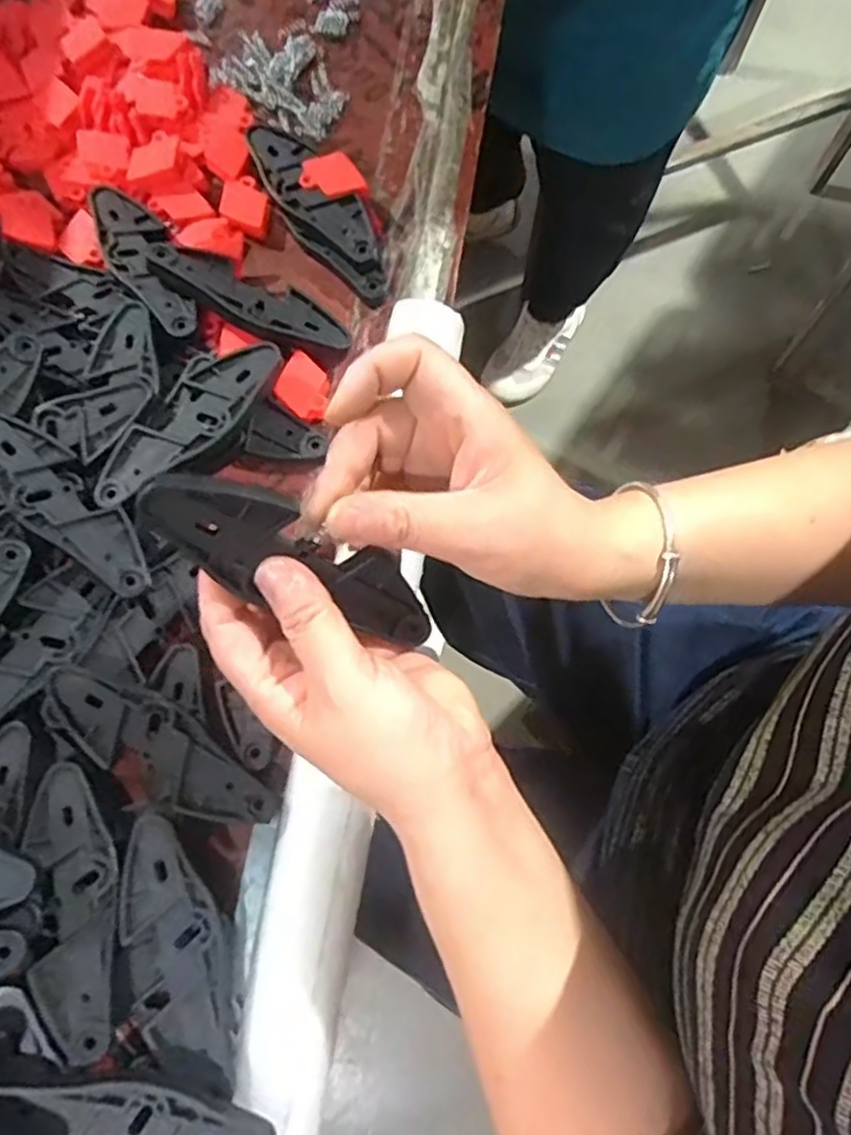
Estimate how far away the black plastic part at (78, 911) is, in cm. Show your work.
Edges: (64, 761), (78, 1064)
Actual size: about 13.8 cm
Size in pixels = sqrt((78 - 64)^2 + (1064 - 761)^2) = 303 px
Focal length: about 710 px
Distance from the camera = focal length * actual size / size in pixels = 710 * 13.8 / 303 = 32.3 cm
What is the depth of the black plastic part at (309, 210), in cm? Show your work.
Edges: (247, 142), (386, 279)
Actual size: about 12.4 cm
Size in pixels = sqrt((386 - 247)^2 + (279 - 142)^2) = 195 px
Distance from the camera = focal length * actual size / size in pixels = 710 * 12.4 / 195 = 45.1 cm
